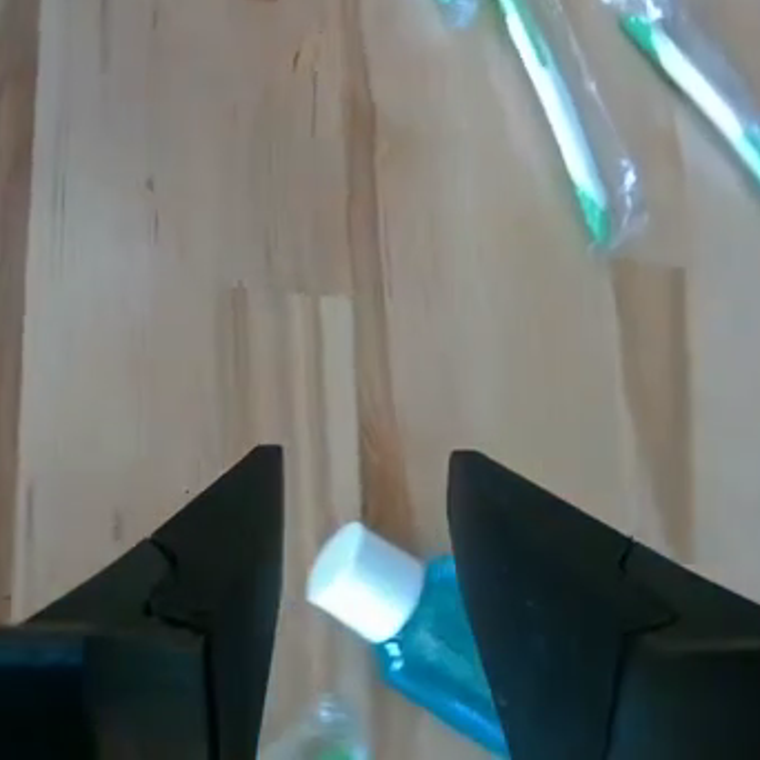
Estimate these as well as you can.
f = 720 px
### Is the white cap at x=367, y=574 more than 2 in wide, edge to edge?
No.

